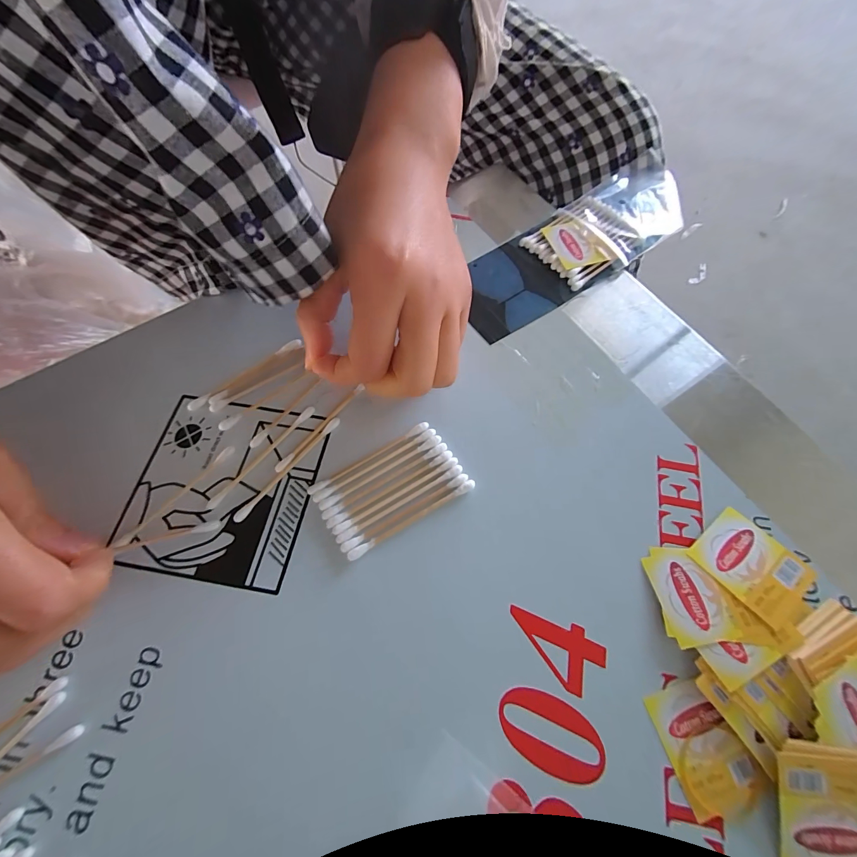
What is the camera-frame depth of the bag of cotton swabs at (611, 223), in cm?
26.6
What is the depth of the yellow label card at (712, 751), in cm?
15.4
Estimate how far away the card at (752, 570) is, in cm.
17.7
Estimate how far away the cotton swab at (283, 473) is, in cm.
19.5
